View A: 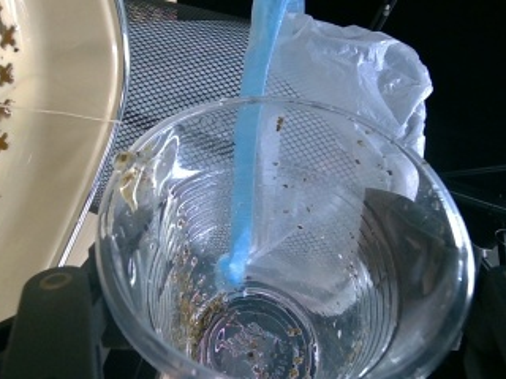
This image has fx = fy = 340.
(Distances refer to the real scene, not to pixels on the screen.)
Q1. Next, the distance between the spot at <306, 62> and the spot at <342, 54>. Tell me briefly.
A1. About 2.1 cm, straight-line.

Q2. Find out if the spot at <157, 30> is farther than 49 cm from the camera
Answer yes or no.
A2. No

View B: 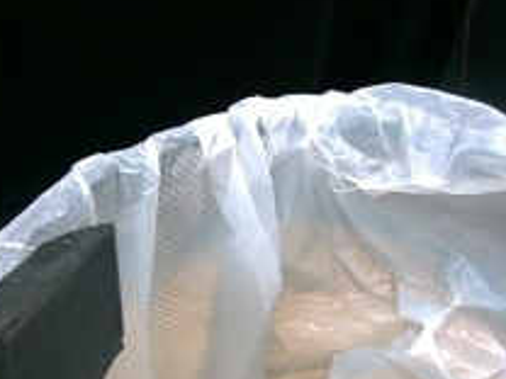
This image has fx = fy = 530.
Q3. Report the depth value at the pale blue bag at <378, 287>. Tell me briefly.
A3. Looks like 25.3 cm.

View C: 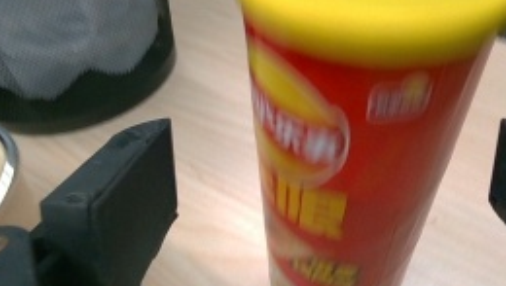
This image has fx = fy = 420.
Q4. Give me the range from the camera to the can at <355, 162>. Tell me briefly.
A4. It's 10.9 cm away.

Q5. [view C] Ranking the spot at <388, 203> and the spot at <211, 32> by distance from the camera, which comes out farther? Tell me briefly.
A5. The spot at <211, 32> is further away.

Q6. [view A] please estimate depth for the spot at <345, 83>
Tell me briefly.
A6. About 20.2 cm from the camera.

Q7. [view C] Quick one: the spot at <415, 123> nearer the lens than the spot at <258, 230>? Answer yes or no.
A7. Yes

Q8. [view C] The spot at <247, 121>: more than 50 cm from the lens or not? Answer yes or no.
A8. No

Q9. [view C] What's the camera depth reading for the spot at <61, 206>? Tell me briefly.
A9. 6.7 cm, roughly.

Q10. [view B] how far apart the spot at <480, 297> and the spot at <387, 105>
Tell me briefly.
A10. Estimated: 9.4 cm.

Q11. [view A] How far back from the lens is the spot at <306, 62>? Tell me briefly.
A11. It's about 20.5 cm away.

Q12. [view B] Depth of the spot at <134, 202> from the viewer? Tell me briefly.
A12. 21.1 cm, roughly.

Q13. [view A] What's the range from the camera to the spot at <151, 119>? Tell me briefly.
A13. About 21.2 cm from the camera.

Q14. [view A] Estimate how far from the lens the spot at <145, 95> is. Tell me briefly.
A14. Maybe 21.5 cm.

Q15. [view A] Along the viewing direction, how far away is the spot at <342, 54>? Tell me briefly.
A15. Maybe 20.2 cm.

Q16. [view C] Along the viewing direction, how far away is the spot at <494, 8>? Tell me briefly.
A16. Maybe 8.4 cm.

